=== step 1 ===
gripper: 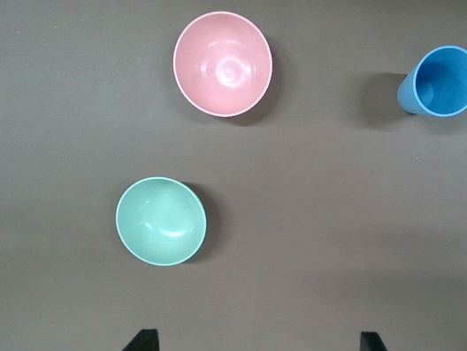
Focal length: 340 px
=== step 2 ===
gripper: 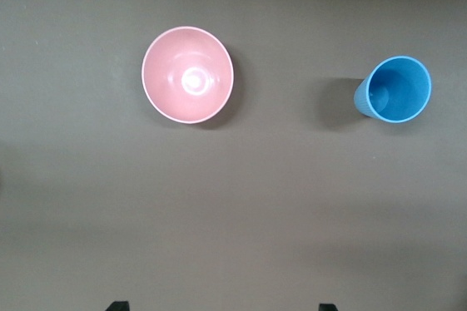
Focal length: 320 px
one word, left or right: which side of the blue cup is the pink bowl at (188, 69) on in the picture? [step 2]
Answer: left
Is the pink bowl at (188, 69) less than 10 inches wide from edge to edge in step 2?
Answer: Yep
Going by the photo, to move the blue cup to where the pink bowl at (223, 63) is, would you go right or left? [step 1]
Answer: left
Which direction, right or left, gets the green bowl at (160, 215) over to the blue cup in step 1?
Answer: right
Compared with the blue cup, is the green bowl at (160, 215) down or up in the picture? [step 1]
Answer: down
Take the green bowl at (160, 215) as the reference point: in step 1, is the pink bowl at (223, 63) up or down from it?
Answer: up
